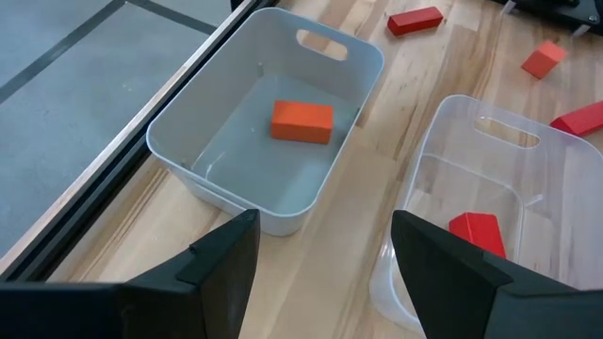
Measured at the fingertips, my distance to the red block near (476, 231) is 21 cm.
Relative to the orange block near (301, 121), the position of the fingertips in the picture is lower.
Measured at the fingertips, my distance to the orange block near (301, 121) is 21 cm.
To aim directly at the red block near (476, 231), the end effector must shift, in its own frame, down.
